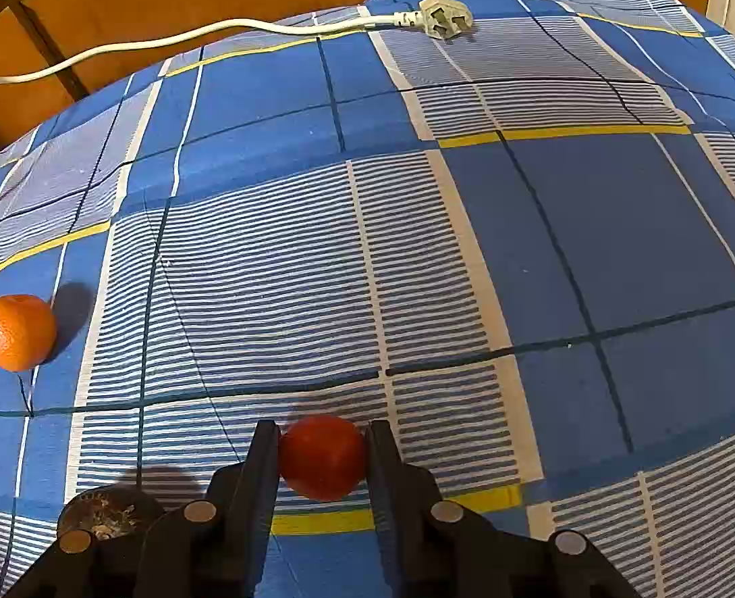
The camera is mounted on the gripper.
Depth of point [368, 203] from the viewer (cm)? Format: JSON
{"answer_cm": 17.5}
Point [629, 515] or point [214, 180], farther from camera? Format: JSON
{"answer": "point [214, 180]"}
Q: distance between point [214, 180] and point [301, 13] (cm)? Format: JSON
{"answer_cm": 24.0}
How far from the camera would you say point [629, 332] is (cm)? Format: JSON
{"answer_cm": 13.0}
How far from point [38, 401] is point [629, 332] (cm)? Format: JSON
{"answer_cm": 25.4}
